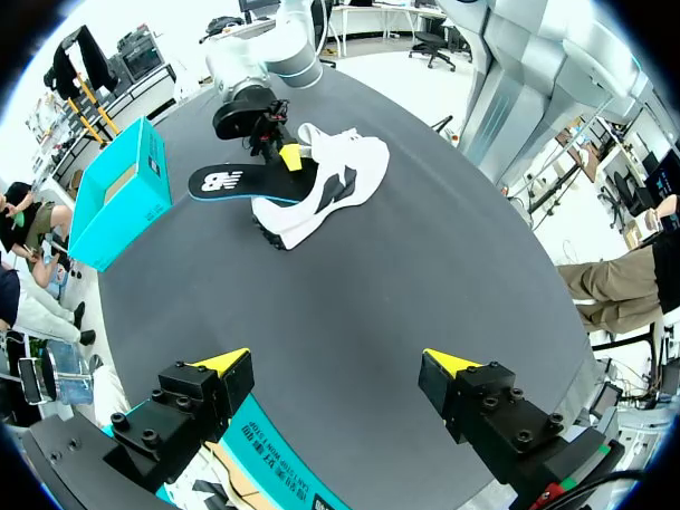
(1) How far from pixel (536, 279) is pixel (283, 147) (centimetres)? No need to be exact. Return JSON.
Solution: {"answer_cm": 55}
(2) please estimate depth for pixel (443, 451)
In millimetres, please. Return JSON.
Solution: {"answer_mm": 265}
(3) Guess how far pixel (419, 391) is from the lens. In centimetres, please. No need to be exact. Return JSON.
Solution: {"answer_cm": 31}
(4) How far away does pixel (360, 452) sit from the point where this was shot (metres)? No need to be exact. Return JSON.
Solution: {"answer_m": 0.27}
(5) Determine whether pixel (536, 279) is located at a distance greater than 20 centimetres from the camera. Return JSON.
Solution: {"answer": true}
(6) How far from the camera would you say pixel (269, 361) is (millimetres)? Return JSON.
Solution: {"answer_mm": 333}
